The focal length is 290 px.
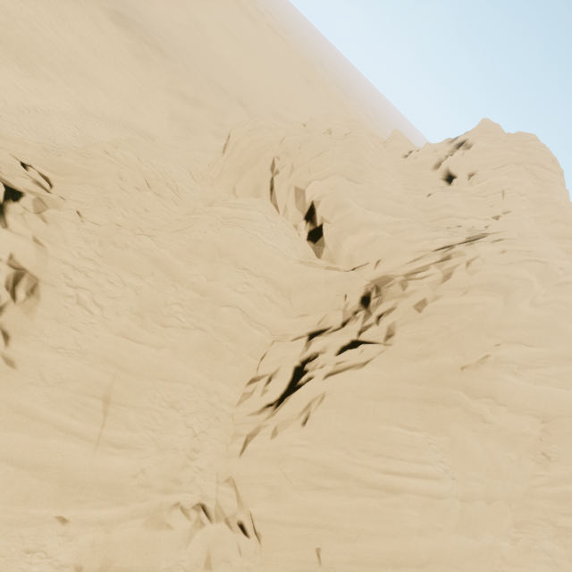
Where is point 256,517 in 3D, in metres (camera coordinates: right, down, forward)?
(-1.17, 9.32, 11.54)

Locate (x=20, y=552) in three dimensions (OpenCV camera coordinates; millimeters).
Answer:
(-7092, 7116, 7629)

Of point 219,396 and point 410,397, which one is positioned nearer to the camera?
point 410,397

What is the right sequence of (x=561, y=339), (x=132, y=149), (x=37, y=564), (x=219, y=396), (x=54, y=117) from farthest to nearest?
(x=54, y=117) > (x=132, y=149) > (x=561, y=339) > (x=219, y=396) > (x=37, y=564)

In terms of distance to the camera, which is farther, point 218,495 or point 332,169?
point 332,169

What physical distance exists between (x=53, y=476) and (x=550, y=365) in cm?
2025

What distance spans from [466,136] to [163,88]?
42.0 metres

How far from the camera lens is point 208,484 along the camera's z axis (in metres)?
10.8

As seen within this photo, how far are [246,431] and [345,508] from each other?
4804mm

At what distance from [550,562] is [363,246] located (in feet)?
60.0

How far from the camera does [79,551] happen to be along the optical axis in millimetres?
8328

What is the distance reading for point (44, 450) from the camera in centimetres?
829

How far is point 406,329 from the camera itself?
12586 mm

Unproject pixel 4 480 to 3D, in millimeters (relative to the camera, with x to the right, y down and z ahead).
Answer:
(-7637, 5265, 7746)

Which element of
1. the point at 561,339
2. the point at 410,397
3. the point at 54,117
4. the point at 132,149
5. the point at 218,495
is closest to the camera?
the point at 218,495

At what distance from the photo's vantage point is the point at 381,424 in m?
11.6

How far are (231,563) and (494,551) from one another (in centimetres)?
1209

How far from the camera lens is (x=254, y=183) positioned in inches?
839

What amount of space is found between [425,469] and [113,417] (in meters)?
11.8

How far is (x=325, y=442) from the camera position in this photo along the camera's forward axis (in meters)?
11.1

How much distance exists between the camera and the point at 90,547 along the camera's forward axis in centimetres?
857

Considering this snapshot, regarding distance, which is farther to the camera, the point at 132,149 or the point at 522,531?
the point at 132,149

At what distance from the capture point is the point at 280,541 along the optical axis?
440 inches
